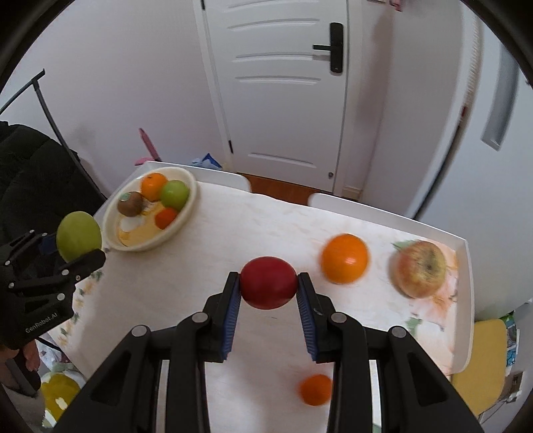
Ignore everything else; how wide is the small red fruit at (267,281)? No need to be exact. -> That'd be about 3 centimeters.
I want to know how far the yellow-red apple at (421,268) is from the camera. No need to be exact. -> Somewhere near 18 centimeters.
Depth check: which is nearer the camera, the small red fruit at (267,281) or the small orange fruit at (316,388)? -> The small red fruit is nearer the lens.
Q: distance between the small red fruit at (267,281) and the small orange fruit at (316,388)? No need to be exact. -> It's about 13 centimeters.
